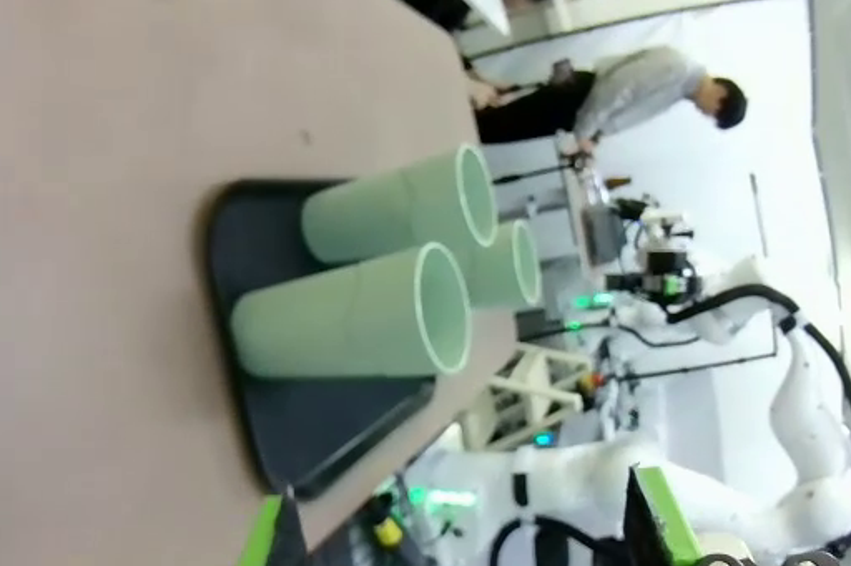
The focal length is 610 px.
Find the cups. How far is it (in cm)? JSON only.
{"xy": [356, 314], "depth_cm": 37.9}
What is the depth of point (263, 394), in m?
0.455
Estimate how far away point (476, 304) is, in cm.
60.0
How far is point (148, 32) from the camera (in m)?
0.394
